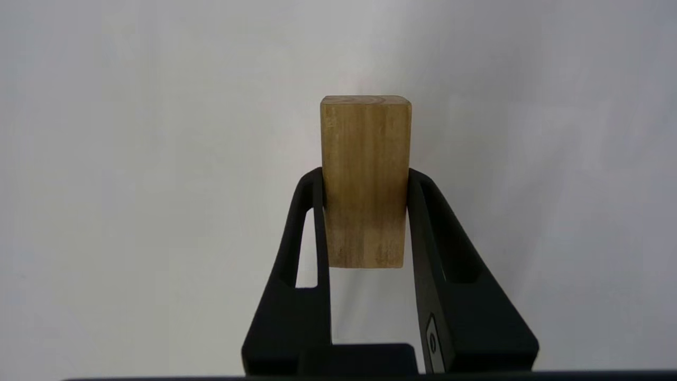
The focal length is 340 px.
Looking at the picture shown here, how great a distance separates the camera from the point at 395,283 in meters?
0.188

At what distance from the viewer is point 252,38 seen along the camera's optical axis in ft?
0.547

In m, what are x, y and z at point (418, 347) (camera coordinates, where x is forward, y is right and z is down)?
(0.195, 0.043, 0.087)

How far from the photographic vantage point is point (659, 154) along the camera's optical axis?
0.156m

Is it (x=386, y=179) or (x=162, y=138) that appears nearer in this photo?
(x=386, y=179)

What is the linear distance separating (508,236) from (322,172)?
0.365ft

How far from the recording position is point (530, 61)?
0.154 metres

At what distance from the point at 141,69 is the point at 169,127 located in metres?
0.033

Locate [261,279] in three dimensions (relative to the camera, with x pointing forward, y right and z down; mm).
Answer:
(198, -48, 49)

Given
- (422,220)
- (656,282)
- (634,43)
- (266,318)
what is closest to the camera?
(266,318)

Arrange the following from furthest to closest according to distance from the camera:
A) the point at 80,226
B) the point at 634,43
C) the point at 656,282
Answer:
the point at 80,226
the point at 656,282
the point at 634,43

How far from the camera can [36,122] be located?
7.56 inches

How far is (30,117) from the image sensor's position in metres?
0.192

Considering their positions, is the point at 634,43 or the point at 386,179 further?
the point at 634,43

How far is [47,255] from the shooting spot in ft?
0.699

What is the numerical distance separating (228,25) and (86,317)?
0.205 meters

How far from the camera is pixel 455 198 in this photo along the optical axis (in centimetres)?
17.3

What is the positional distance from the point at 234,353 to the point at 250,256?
0.068 metres

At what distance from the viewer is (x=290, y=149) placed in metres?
0.177

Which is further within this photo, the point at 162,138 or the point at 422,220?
the point at 162,138

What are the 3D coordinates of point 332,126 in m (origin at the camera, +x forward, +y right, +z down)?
(0.110, -0.004, -0.022)

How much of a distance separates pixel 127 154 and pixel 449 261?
0.602 ft

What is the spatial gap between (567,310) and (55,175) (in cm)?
29.8
